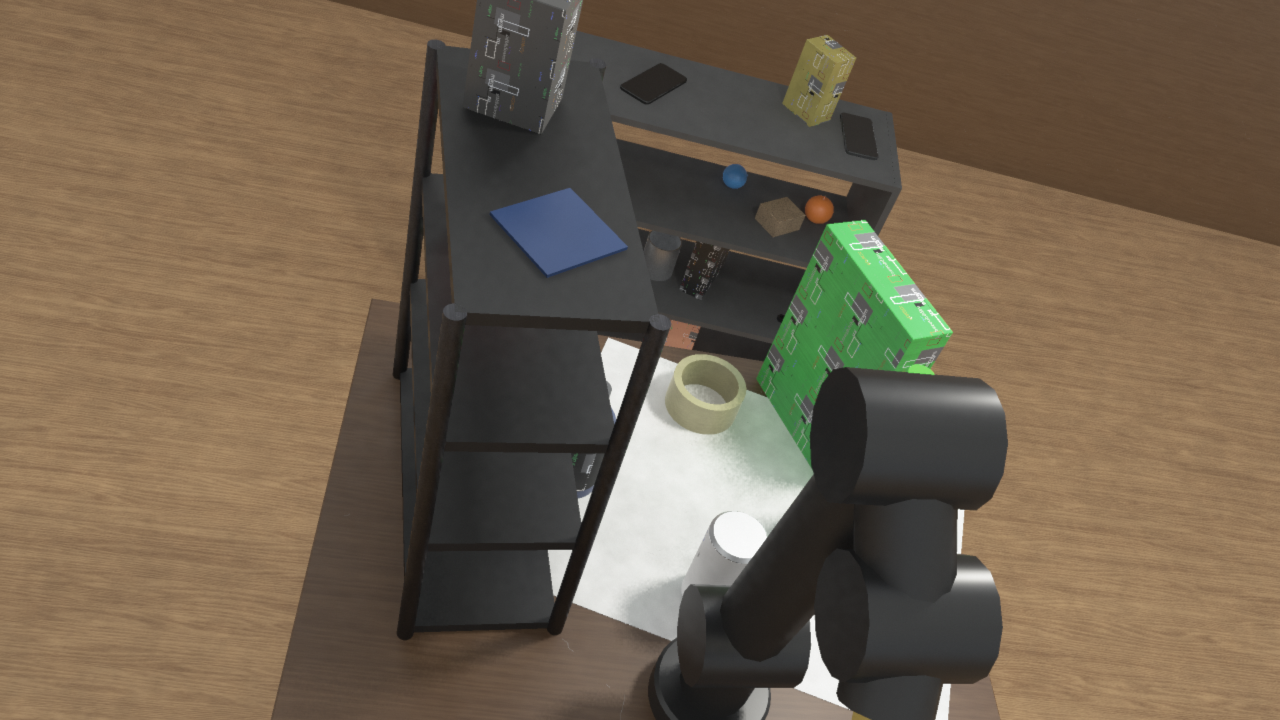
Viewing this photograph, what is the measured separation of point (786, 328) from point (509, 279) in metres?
0.64

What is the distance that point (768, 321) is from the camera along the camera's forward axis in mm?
2632

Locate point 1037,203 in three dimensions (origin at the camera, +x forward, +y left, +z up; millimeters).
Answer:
(3783, -1377, 542)

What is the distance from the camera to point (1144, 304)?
3514 mm

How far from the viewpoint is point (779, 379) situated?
4.715 feet

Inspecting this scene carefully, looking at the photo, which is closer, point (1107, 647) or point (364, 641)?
point (364, 641)

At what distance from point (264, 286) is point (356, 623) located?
1755 millimetres

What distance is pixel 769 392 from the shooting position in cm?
146.4

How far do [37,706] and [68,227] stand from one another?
1257 millimetres

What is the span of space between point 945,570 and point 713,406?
0.62 metres

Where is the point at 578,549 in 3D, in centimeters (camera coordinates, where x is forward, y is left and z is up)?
(104.3, 5.9, -18.1)

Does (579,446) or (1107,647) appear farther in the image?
(1107,647)

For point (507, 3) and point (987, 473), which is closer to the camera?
point (987, 473)

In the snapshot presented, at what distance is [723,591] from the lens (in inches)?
40.66

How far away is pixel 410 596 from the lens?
41.42 inches

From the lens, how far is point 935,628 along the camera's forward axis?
0.76 meters

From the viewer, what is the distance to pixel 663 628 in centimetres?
119.0
